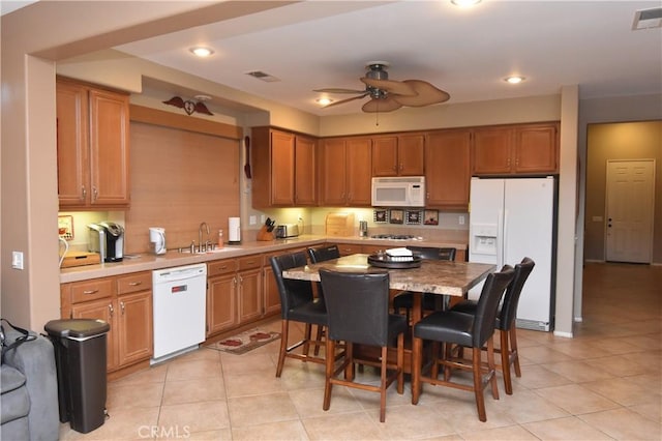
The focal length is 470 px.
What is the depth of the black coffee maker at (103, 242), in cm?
372.9
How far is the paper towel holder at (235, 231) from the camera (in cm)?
528.9
